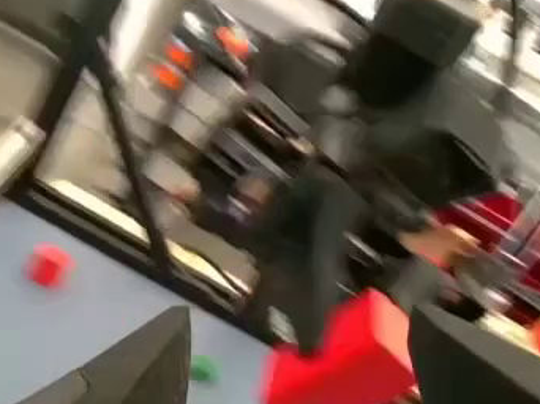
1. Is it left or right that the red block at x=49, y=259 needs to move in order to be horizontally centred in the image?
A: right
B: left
A
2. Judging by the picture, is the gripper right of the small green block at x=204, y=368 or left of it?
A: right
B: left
A
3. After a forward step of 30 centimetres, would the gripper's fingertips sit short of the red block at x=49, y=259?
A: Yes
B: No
A
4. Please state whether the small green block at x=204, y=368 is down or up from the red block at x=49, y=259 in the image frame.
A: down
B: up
A
